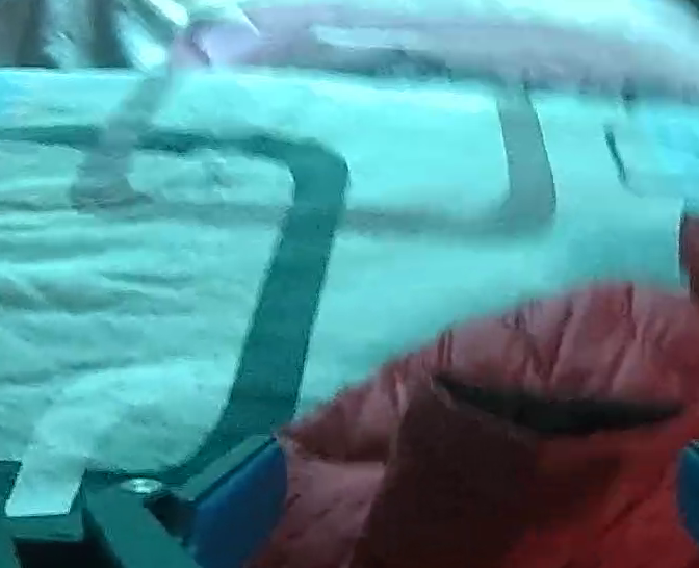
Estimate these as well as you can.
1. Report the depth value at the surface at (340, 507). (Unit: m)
0.208 m
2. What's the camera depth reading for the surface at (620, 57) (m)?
0.585 m
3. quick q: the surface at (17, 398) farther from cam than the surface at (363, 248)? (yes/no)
no
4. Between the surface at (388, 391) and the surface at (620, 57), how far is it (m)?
0.455 m
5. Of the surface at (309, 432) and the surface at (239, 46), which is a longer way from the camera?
the surface at (239, 46)
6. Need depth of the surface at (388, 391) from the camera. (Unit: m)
0.244 m
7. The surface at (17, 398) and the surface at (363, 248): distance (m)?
0.163 m
